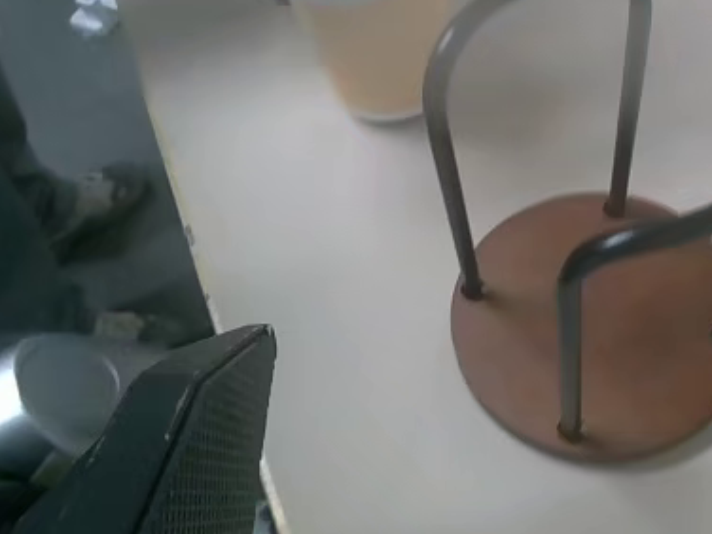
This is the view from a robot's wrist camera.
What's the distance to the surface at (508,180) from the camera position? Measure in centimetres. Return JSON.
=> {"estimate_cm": 30.3}
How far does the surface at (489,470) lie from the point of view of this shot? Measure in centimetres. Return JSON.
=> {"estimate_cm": 25.1}
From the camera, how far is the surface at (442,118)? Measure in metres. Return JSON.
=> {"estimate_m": 0.214}
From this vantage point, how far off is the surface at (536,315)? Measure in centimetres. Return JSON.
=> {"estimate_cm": 26.7}
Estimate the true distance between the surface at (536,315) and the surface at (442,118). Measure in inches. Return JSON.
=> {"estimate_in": 3.5}
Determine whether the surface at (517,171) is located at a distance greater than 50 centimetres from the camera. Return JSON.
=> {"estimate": false}
